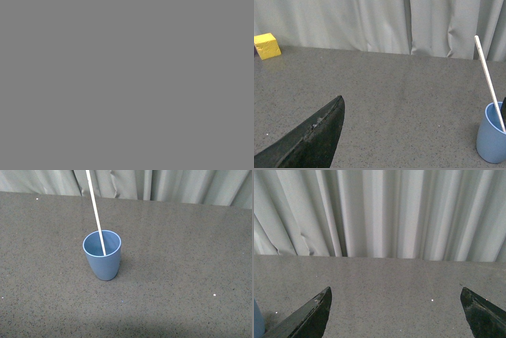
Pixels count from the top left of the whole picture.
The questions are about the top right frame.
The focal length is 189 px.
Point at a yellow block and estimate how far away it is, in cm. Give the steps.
Location: (266, 45)
Edge pixels: (262, 34), (271, 57)
Size in the image = √((271 − 262)² + (57 − 34)²) = 25 px
Physical size ≈ 8.0 cm
Depth = focal length × physical size / size in the image = 189 × 8.0 / 25 = 60.5 cm
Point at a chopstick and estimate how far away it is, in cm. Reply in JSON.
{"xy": [488, 77], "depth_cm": 32.1}
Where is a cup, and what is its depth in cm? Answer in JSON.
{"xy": [492, 139], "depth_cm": 32.4}
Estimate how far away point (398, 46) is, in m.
0.678
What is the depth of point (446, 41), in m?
0.664
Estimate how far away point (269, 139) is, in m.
0.385
